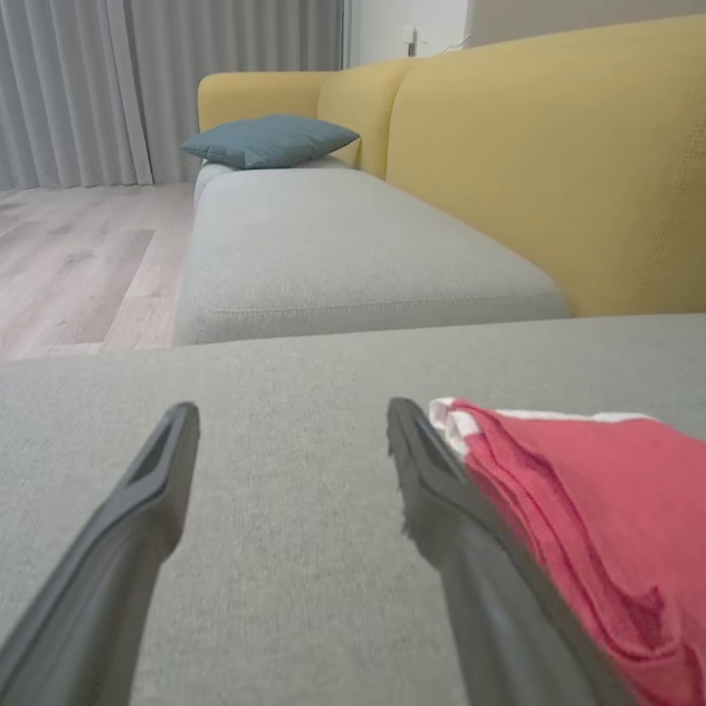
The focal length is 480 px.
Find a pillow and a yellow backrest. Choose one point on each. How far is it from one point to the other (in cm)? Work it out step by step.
Pillow: pixel (278, 140), depth ≈ 160.0 cm
Yellow backrest: pixel (649, 148), depth ≈ 57.9 cm
Gap across the image ≈ 69.9 cm
Depth gap = 160.0 - 57.9 = 102.1 cm
Total distance = √(gap across the image² + depth gap²) = √(69.9² + 102.1²) = 123.7 cm
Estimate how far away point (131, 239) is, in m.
2.181
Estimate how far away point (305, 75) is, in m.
2.609
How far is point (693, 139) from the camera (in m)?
0.539
